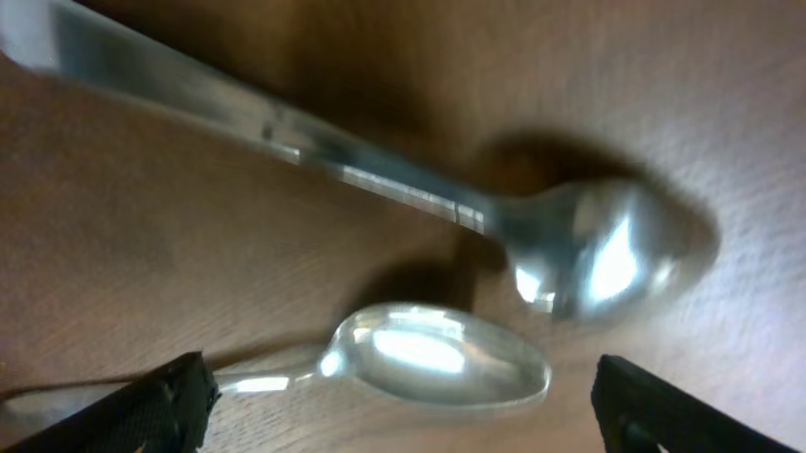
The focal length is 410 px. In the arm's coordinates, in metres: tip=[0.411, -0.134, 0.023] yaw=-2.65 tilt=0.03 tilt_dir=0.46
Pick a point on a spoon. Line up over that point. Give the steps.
Spoon: at (611, 249)
Spot straight below the gripper: (402, 297)
Offset right in the picture ≈ 0.054 m
Offset up in the picture ≈ 0.021 m
Picture right, in the arm's axes = (cos(yaw), sin(yaw)) = (cos(-2.65), sin(-2.65)) = (-0.882, -0.472)
Picture up, in the arm's axes = (-sin(yaw), cos(yaw)) = (0.472, -0.882)
Move = offset right · picture right + offset up · picture up = 0.054 · (-0.882, -0.472) + 0.021 · (0.472, -0.882) = (-0.038, -0.044) m
Goal = tip + move = (0.411, -0.134) + (-0.038, -0.044) = (0.373, -0.178) m
Length of the move = √((-0.038)² + (-0.044)²) = 0.058 m
Lined up before moving (within 0.02 m)? 0.058 ≥ 0.02, so no
